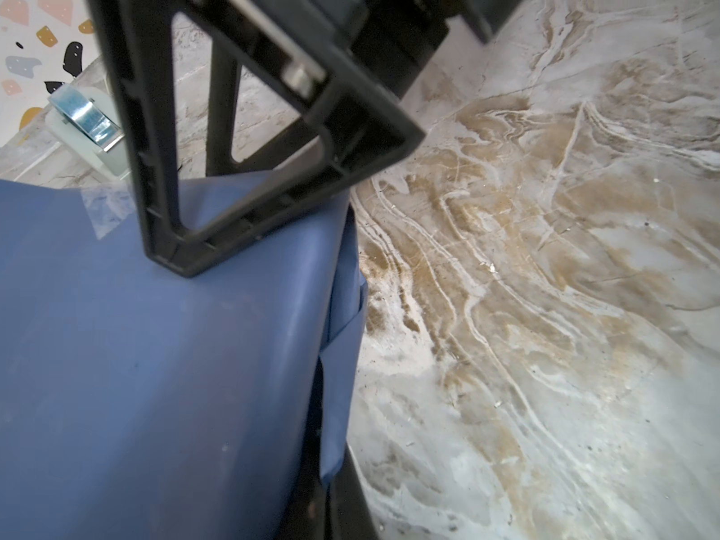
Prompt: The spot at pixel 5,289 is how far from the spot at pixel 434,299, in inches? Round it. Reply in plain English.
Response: Close to 7 inches.

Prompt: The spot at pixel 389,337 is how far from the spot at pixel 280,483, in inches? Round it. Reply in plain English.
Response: Close to 4 inches.

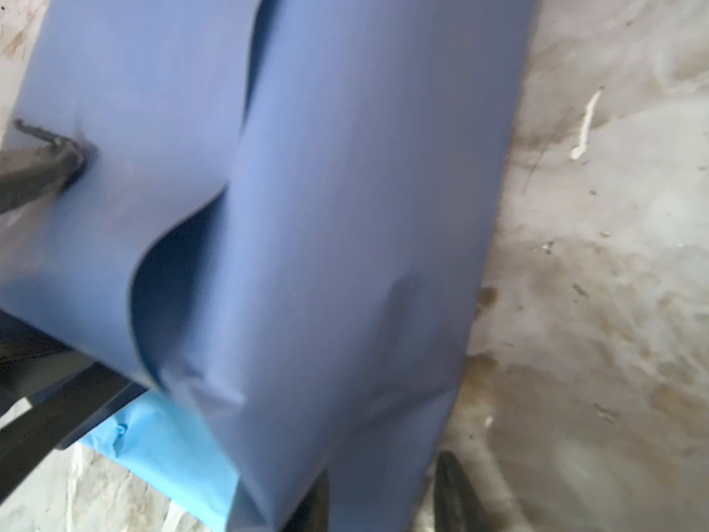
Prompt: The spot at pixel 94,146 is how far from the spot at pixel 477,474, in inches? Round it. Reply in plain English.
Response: Close to 5 inches.

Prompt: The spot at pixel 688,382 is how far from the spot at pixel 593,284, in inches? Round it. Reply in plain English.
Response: Close to 1 inch.

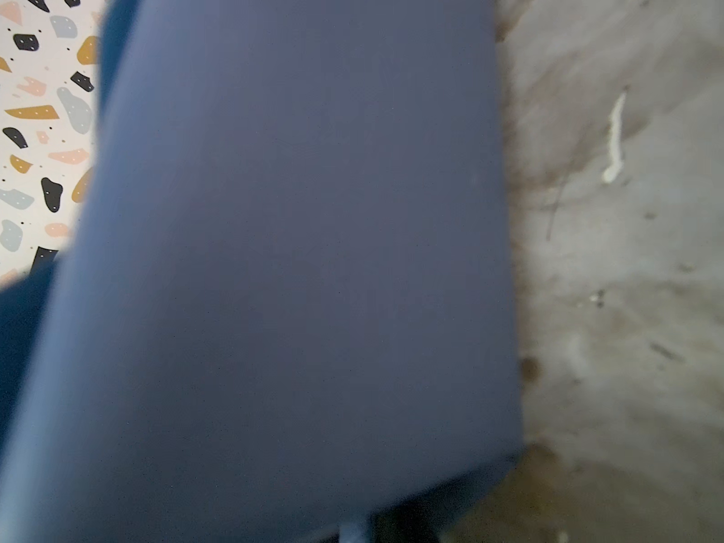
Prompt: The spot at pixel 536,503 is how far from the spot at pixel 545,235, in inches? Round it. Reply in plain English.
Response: Close to 2 inches.

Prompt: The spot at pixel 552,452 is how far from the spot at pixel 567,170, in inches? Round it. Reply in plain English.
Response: Close to 2 inches.

